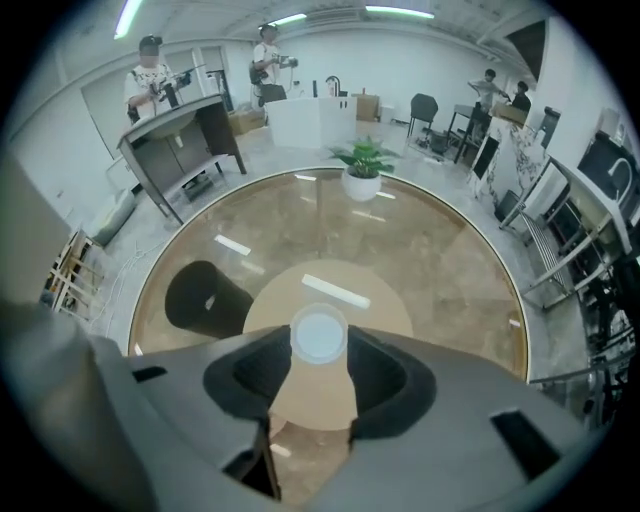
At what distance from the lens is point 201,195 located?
3.621 feet

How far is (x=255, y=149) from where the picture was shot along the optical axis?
1.68 m

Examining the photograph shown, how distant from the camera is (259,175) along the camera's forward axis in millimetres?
1197

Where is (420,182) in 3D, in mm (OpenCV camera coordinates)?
(870, -622, 1079)

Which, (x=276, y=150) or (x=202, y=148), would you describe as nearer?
(x=202, y=148)

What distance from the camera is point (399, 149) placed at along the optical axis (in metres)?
1.55

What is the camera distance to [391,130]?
2.24 metres

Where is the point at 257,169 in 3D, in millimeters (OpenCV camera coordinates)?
(-585, -817, 1274)

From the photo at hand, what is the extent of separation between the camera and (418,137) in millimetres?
2066

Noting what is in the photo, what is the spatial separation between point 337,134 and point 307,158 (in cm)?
80.8

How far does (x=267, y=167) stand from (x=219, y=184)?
47.8cm

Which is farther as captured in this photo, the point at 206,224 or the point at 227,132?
the point at 227,132

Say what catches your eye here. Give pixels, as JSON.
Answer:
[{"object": "white cup", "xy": [318, 335]}]

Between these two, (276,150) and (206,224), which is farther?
(276,150)

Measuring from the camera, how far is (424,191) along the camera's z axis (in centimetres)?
24.0

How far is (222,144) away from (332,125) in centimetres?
126.0

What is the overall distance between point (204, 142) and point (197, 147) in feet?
0.31

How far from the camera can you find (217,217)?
0.856 ft
